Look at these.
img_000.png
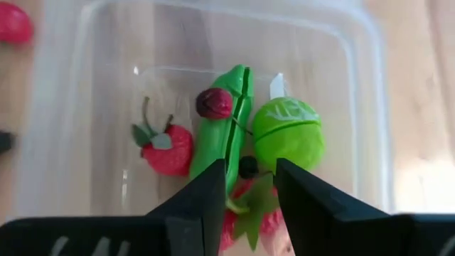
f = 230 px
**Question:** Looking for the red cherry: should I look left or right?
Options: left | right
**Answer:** left

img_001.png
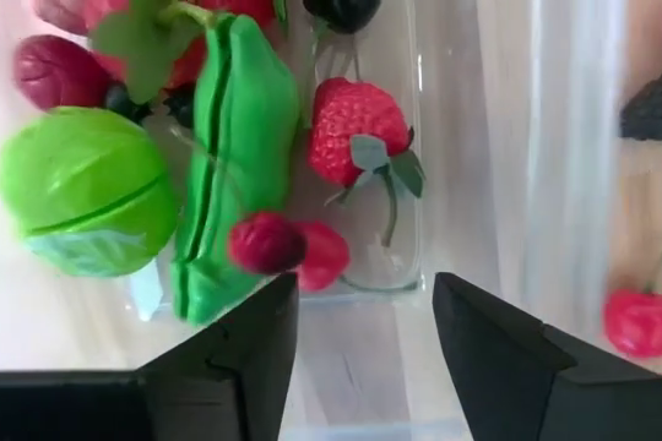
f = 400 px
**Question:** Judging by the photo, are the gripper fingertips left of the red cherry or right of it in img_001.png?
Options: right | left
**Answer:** left

